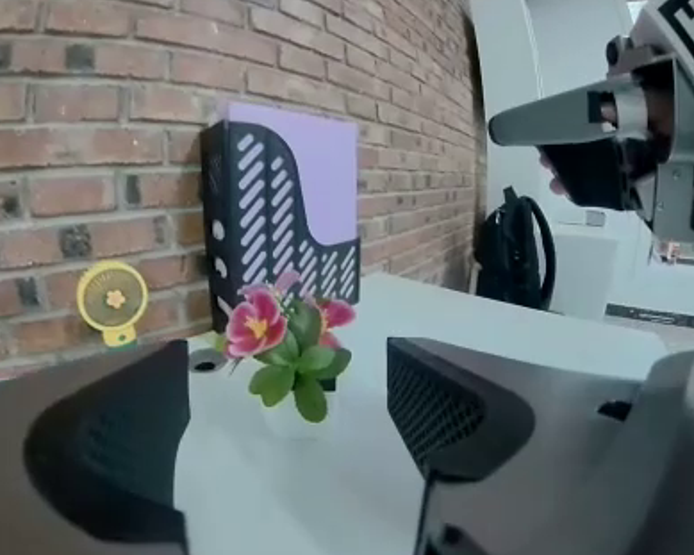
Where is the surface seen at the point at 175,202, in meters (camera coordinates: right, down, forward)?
(-0.235, -0.095, 0.314)

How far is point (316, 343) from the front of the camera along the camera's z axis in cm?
21.3

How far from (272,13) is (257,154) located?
30.8cm

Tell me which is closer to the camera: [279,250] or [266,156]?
[266,156]

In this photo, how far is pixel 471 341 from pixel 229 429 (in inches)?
13.92

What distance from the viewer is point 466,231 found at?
4.142ft

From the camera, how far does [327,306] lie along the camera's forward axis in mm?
233

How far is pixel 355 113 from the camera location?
535 mm

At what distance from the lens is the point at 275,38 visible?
33.8 centimetres

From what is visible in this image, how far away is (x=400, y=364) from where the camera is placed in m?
0.090

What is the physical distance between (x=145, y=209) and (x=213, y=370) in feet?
0.756

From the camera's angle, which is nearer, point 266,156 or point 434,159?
point 266,156

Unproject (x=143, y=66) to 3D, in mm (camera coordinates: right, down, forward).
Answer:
(-262, -263, 216)

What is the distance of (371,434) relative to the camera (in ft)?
0.882

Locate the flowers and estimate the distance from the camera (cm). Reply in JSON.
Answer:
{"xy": [291, 343], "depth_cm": 21.0}

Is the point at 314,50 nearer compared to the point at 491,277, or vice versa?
the point at 314,50

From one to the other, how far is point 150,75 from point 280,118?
0.635ft

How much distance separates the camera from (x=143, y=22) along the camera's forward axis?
18.8 cm
